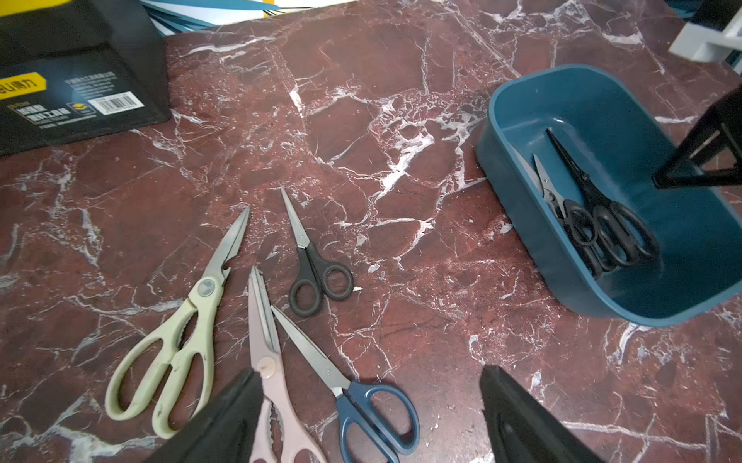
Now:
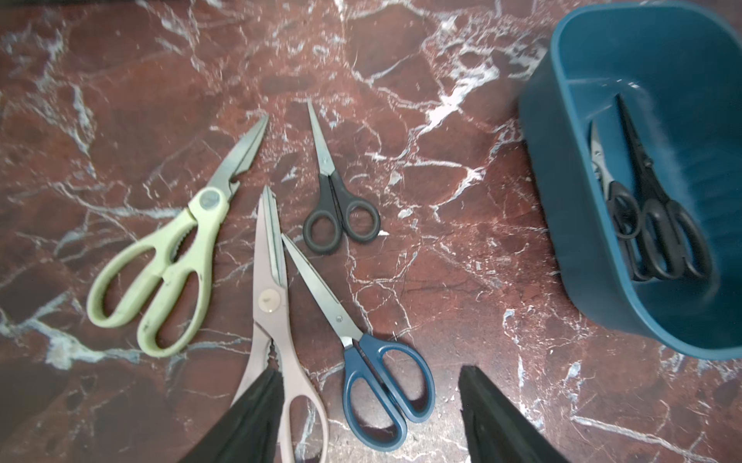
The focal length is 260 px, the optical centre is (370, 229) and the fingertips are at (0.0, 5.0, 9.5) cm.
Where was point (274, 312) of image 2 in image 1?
[271, 377]
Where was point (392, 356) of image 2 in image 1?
[379, 397]
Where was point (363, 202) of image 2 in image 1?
[336, 265]
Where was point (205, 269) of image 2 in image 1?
[207, 350]
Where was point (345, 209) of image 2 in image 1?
[322, 274]
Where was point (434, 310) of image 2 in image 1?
[410, 348]
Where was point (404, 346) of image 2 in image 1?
[387, 386]
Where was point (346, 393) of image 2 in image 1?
[342, 438]
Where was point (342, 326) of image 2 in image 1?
[332, 378]
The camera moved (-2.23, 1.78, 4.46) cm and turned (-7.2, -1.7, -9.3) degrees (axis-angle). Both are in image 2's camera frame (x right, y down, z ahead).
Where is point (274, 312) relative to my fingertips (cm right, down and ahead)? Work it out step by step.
In image 1: (271, 377)
Lens distortion: small
Without the rotation = (271, 377) rotated by (7.2, 1.7, 9.3) degrees = (266, 319)
Shift in x = 266 - 274 = -8 px, too small to triangulate
Estimated depth ≈ 19.6 cm
Right of the camera ≈ -7.3 cm
Down from the camera ≈ 5.9 cm
From the fingertips = (right, down, depth) - fingertips = (-7.3, 5.9, 19.6) - (0.0, 5.0, 9.5) = (-7.3, 0.9, 10.1) cm
Is that point where the fingertips would close? no
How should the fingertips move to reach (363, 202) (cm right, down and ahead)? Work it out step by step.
In image 1: (336, 265)
Lens distortion: small, but non-square pixels can throw off triangulation
Estimated depth ≈ 22.0 cm
Right of the camera = (x - centre x) × depth / focal length = (363 - 370) × 22.0 / 260 = -0.6 cm
Down from the camera = (y - centre y) × depth / focal length = (202 - 229) × 22.0 / 260 = -2.3 cm
From the fingertips = (right, down, depth) - fingertips = (-0.6, -2.3, 22.0) - (0.0, 5.0, 9.5) = (-0.6, -7.3, 12.5) cm
Is that point where the fingertips would close? no
